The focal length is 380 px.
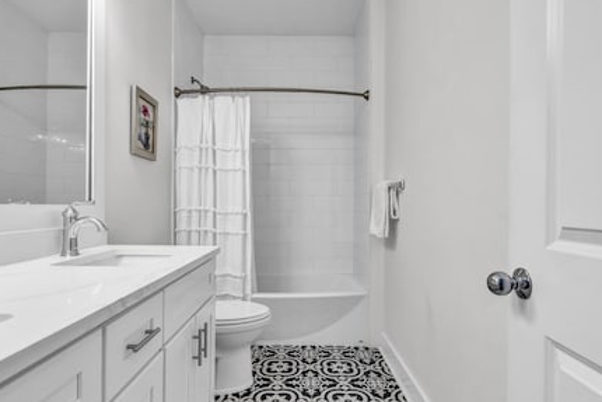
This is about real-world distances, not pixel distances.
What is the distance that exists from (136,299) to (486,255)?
0.96m

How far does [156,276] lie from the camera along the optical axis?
3.13 ft

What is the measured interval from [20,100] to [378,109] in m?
1.95

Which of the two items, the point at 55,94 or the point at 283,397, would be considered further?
the point at 283,397

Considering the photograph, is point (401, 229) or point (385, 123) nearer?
point (401, 229)

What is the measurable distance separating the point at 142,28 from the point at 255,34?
136 centimetres

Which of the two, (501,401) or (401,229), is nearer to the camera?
(501,401)

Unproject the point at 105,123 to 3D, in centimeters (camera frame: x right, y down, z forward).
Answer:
(-86, -34, 170)

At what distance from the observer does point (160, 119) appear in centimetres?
233

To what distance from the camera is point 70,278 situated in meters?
0.95

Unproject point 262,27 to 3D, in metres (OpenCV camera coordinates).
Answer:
(-0.31, -1.42, 3.11)

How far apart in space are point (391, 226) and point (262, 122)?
1.58 m

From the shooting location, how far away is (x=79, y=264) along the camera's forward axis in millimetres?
1290

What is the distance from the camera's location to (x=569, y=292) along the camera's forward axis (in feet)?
1.82

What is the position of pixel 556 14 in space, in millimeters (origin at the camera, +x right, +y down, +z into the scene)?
(398, -290, 585)

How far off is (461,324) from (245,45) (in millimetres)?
2845

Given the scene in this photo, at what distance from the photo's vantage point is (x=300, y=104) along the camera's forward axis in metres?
3.29

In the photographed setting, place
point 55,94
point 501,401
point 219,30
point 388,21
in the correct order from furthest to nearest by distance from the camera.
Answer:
point 219,30 > point 388,21 > point 55,94 > point 501,401

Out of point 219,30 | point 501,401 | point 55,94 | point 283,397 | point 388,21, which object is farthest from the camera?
point 219,30

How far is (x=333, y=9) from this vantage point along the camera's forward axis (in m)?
2.82

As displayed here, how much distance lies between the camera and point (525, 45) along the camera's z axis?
0.67m

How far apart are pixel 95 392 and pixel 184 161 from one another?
1882mm

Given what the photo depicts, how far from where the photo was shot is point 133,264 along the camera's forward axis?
1467 mm
